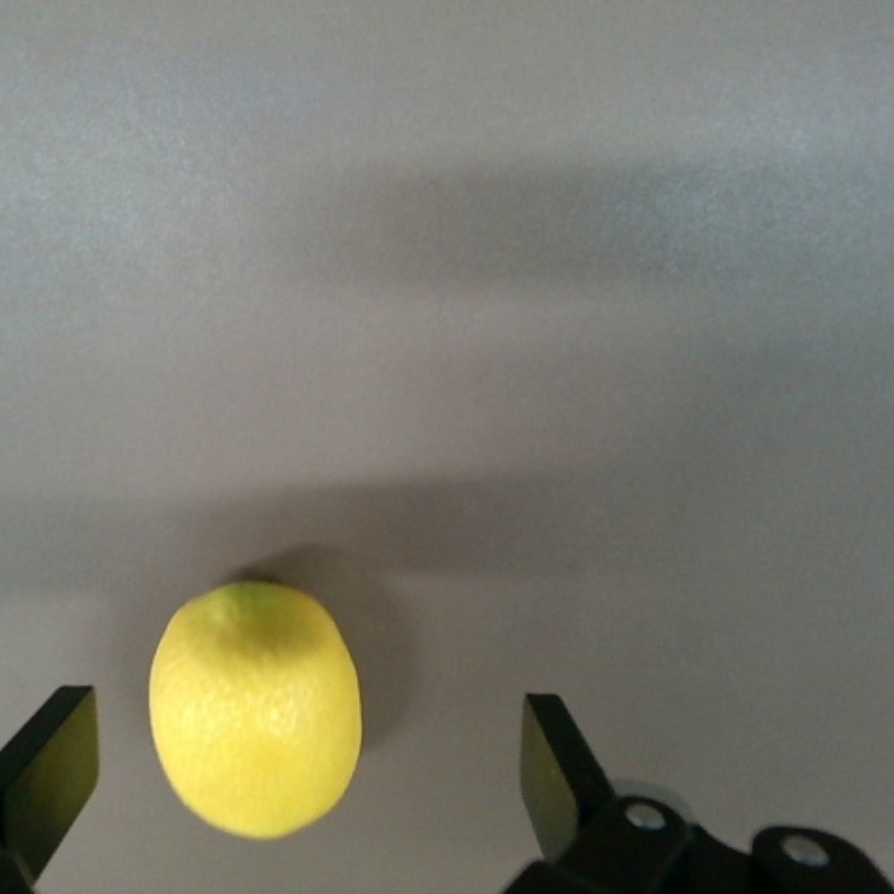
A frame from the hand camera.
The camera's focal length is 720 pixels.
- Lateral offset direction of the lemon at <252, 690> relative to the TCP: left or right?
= left
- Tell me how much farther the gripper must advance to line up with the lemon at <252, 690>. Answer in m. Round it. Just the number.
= 0.03
